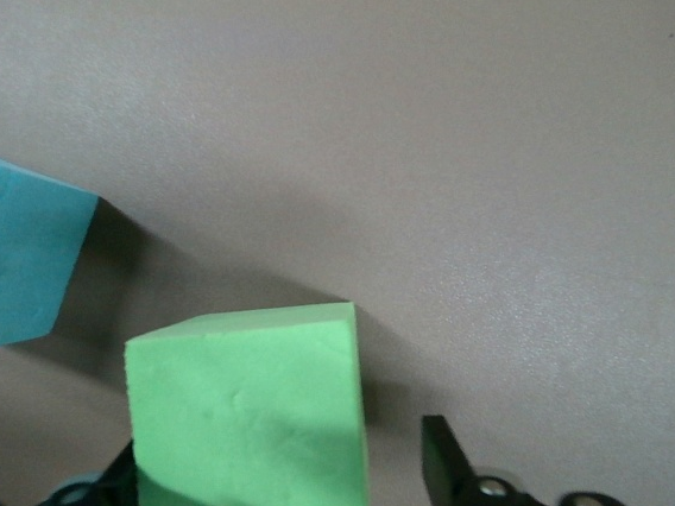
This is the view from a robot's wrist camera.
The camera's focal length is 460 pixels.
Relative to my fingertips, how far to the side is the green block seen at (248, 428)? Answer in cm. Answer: left: 0.9
